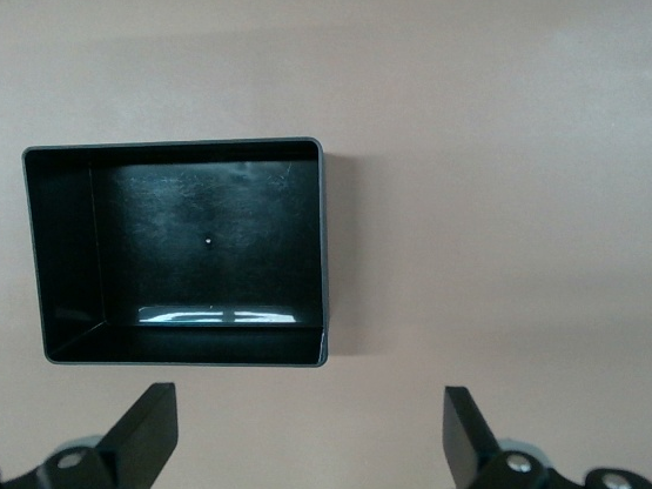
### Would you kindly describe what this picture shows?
An empty black box sits on a plain beige surface, with two dark gripper fingers visible at the bottom edge.

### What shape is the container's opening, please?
Rectangular with rounded corners

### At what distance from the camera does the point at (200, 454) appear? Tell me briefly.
Maybe 64 cm.

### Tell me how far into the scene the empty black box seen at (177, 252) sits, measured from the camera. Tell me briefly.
Approximately 60 cm.

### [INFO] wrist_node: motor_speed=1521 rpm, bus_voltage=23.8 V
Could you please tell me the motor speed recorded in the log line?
The recorded motor speed is 1521 rpm.

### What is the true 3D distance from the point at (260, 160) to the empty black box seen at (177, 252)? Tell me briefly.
~16 cm

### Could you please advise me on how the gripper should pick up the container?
Grip it gently by one of its side walls, with one finger inside and one outside, and lift it slowly.

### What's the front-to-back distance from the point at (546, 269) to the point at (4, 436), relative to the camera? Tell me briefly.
Around 12 cm, I think.

